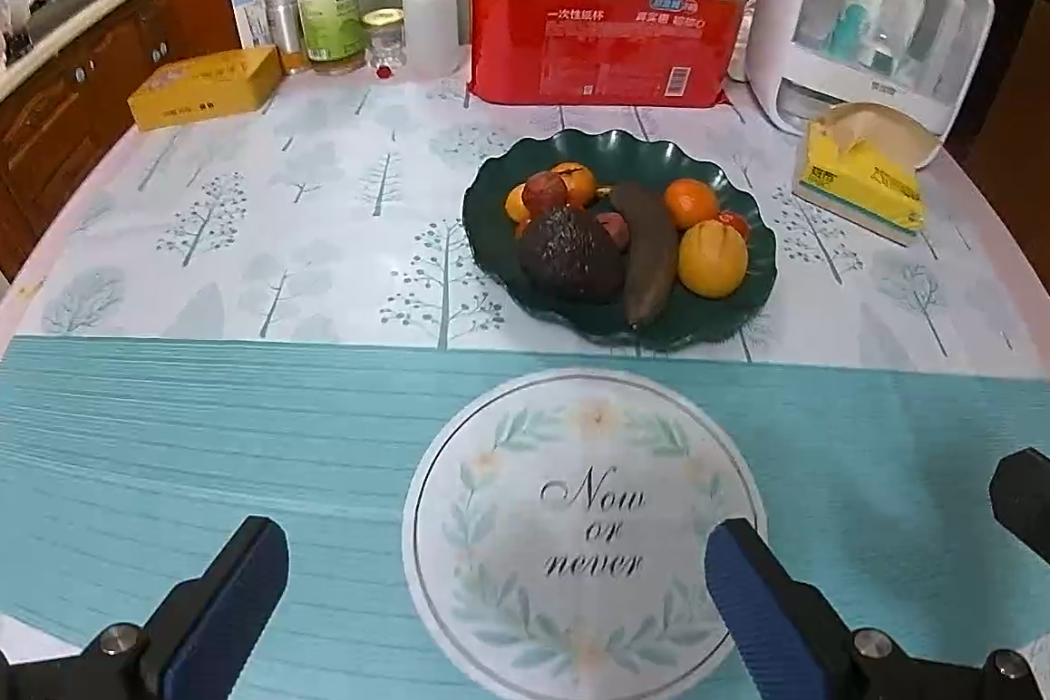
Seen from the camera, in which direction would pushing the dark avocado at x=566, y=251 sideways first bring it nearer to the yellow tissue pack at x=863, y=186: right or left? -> right
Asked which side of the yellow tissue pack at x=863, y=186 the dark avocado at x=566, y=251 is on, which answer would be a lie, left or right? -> right
